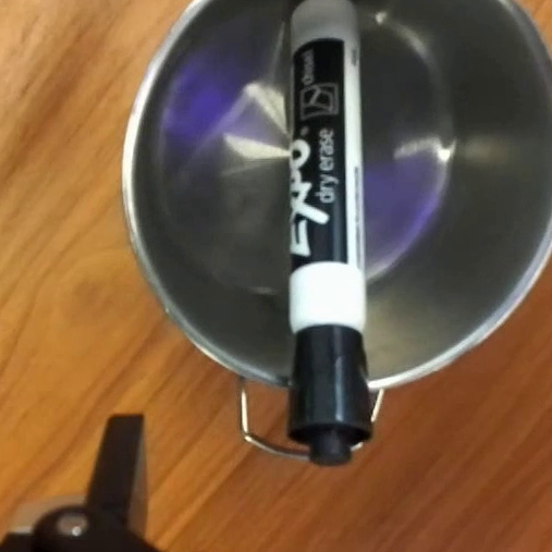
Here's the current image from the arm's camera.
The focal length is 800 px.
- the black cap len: 3.5 centimetres.
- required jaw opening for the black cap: 1.9 centimetres.
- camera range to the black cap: 18.8 centimetres.
